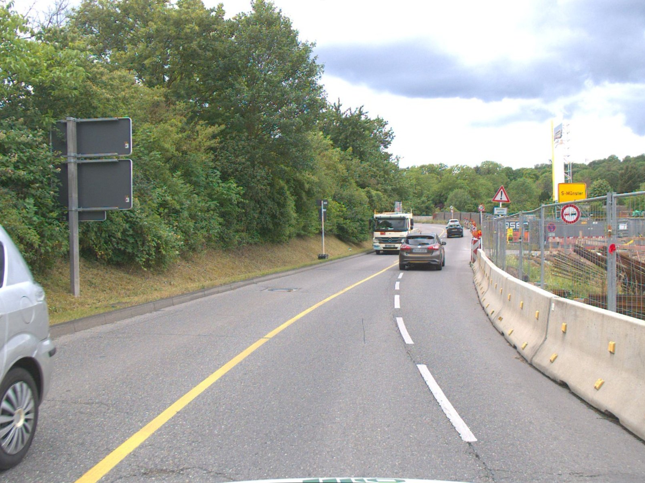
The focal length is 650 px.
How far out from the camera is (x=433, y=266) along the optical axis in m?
28.6

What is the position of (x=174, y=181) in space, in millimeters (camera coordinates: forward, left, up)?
(21957, 5006, 1945)

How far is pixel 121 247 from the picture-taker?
56.6 feet

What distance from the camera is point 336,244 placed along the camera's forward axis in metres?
43.0

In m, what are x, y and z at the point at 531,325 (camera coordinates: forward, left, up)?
(9.08, -2.91, -1.11)

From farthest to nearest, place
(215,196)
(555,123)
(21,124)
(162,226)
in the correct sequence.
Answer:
(555,123)
(215,196)
(162,226)
(21,124)

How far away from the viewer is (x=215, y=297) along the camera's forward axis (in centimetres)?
1545

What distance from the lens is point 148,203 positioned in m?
18.6

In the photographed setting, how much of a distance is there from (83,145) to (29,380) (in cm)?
1037

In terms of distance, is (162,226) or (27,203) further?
(162,226)

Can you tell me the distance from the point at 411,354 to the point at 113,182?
26.2 feet

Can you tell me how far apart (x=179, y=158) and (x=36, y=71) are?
9.21 m

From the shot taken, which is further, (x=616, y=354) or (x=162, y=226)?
(x=162, y=226)

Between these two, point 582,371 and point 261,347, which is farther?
point 261,347

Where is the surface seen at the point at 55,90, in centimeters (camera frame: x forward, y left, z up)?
(1508, 620, 335)

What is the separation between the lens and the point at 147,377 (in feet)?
22.5

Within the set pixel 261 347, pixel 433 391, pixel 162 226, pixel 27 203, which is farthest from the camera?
pixel 162 226

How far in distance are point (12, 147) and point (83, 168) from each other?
1467mm

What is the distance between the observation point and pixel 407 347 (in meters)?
9.04

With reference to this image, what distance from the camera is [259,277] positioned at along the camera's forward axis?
66.6 ft

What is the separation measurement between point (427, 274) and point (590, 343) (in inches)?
681

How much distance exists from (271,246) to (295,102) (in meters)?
7.68

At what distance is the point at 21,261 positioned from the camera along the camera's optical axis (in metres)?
4.34
